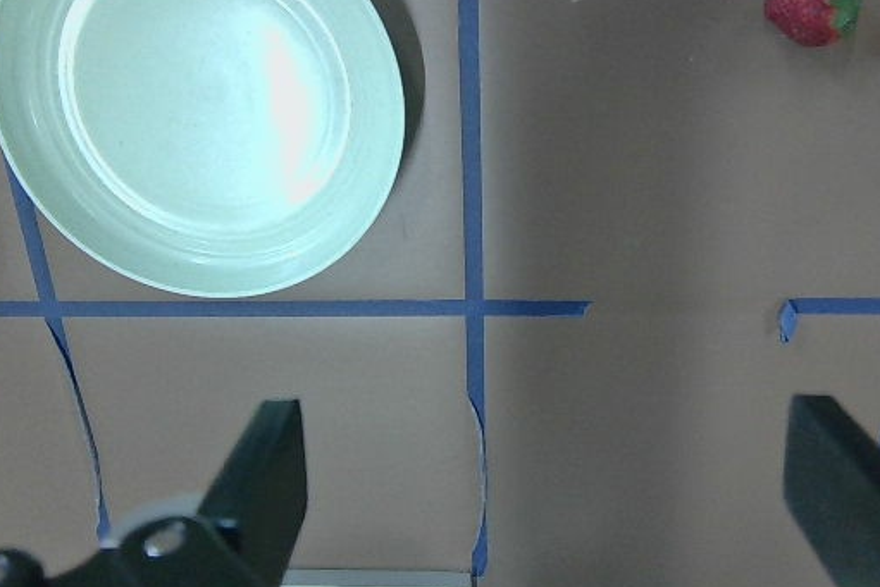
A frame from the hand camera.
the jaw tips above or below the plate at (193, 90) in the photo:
below
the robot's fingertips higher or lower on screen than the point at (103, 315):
lower
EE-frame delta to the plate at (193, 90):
0.160 m left, 0.052 m up and 0.248 m forward
